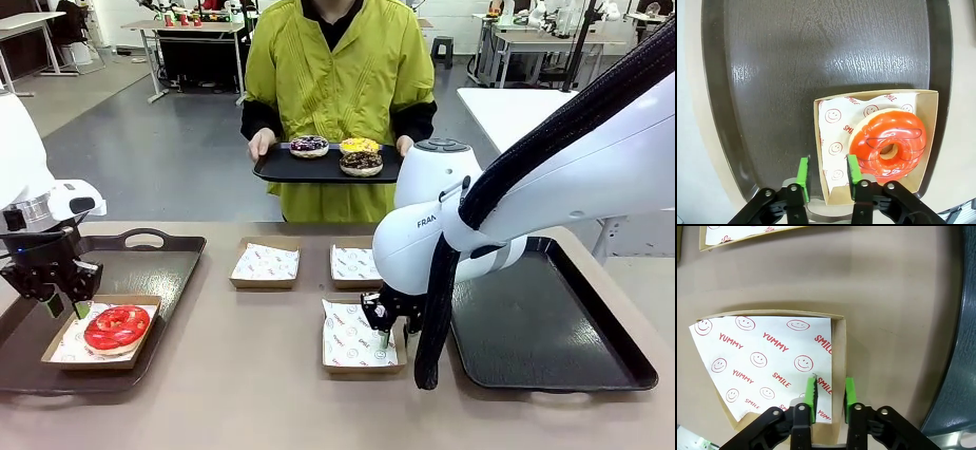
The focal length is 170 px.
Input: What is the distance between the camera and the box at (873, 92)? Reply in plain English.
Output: Measured from the camera, the box at (873, 92) is 16.7 cm away.
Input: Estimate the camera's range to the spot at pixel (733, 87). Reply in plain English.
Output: By my estimate, the spot at pixel (733, 87) is 19.0 cm from the camera.
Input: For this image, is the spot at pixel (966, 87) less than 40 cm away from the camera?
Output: yes
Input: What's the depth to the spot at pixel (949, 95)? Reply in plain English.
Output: Seen from the camera, the spot at pixel (949, 95) lies at a depth of 16.0 cm.
